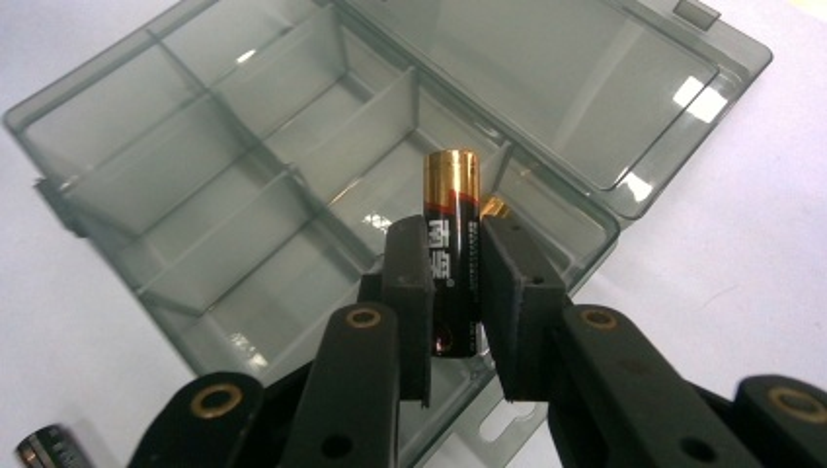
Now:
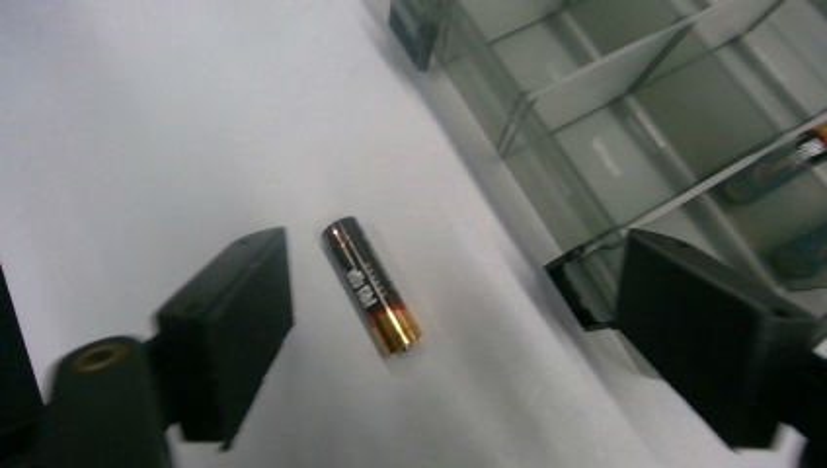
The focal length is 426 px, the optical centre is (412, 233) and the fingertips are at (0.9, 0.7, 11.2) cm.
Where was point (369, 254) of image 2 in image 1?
[59, 462]
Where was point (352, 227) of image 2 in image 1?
[46, 437]
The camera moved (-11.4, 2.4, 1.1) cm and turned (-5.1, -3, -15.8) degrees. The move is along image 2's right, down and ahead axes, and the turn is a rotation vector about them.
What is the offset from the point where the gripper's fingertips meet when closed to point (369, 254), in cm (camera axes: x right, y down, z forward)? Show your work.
Match in image 1: (59, 462)
Lens distortion: small
Without the rotation = (59, 462) rotated by (5.1, 3, 15.8) degrees = (65, 315)
Parallax in x = 65 − 369 = -304 px
Pixels from centre = 65 − 412 = -347 px
Depth = (focal length × move right − pixels from centre × move ahead) / parallax = (426 × (-11.4) − (-347) × 1.1) / (-304) = (-4856.4 − (-381.7)) / (-304) = -4474.7 / (-304) = 14.7 cm
Right of the camera = (x − centre x) × depth / focal length = (369 − 412) × 14.7 / 426 = -1.5 cm
Down from the camera = (y − centre y) × depth / focal length = (254 − 233) × 14.7 / 426 = 0.7 cm
From the fingertips = (right, down, depth) − fingertips = (-1.5, 0.7, 14.7) − (0.9, 0.7, 11.2) = (-2.4, 0.0, 3.5) cm
Is that point where the fingertips would close? no
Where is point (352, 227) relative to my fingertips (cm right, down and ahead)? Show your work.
Match in image 1: (46, 437)
Lens distortion: small
Without the rotation = (46, 437) rotated by (5.1, 3, 15.8) degrees = (59, 290)
Parallax in x = 59 − 352 = -293 px
Pixels from centre = 59 − 412 = -353 px
Depth = (focal length × move right − pixels from centre × move ahead) / parallax = (426 × (-11.4) − (-353) × 1.1) / (-293) = (-4856.4 − (-388.3)) / (-293) = -4468.1 / (-293) = 15.2 cm
Right of the camera = (x − centre x) × depth / focal length = (352 − 412) × 15.2 / 426 = -2.1 cm
Down from the camera = (y − centre y) × depth / focal length = (227 − 233) × 15.2 / 426 = -0.2 cm
From the fingertips = (right, down, depth) − fingertips = (-2.1, -0.2, 15.2) − (0.9, 0.7, 11.2) = (-3.0, -0.9, 4.0) cm
Is that point where the fingertips would close? no
